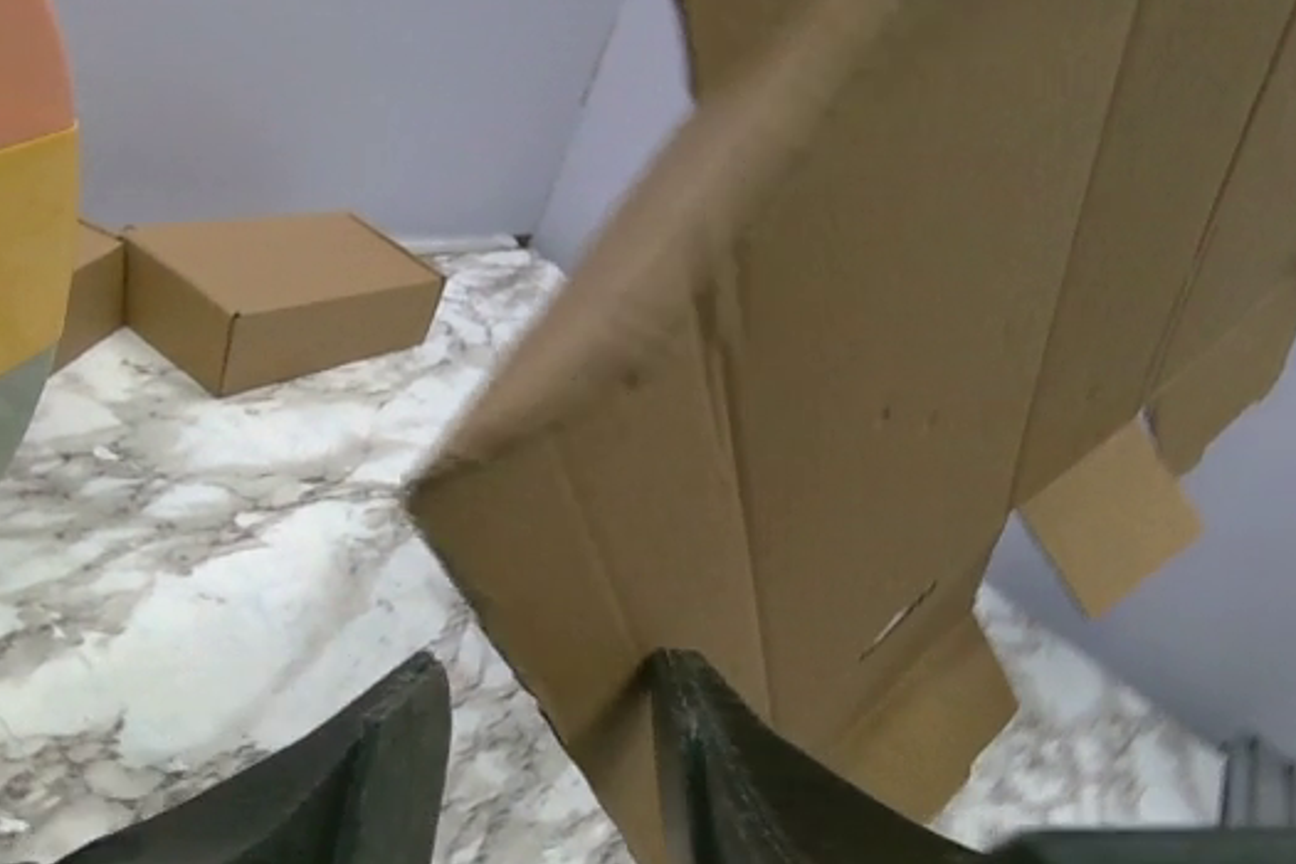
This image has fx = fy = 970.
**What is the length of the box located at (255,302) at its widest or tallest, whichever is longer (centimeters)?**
19.4cm

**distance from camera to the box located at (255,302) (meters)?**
0.521m

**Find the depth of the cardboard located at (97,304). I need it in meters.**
0.506m

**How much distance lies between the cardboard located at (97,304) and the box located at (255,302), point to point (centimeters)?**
8.0cm

